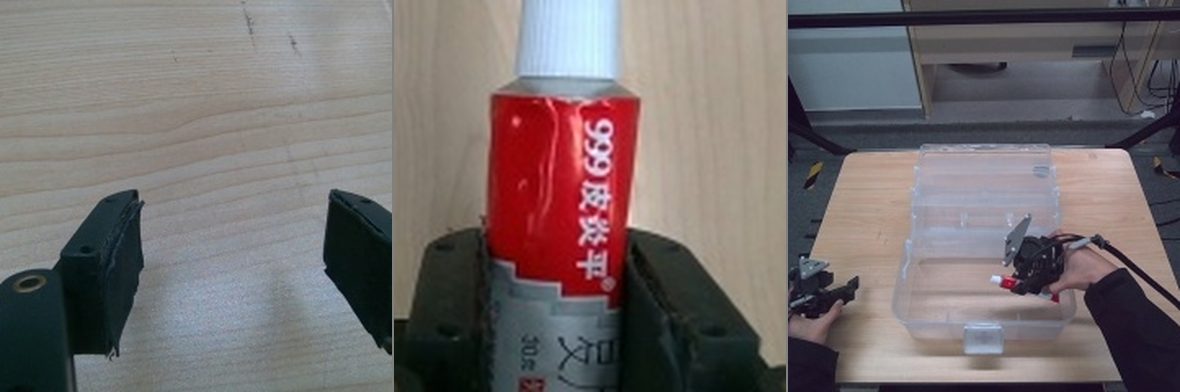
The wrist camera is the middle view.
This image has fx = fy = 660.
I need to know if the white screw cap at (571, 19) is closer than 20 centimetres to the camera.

yes

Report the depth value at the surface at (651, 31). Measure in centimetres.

21.5 centimetres

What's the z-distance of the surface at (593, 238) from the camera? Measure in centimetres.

9.2 centimetres

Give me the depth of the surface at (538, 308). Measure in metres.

0.091 metres

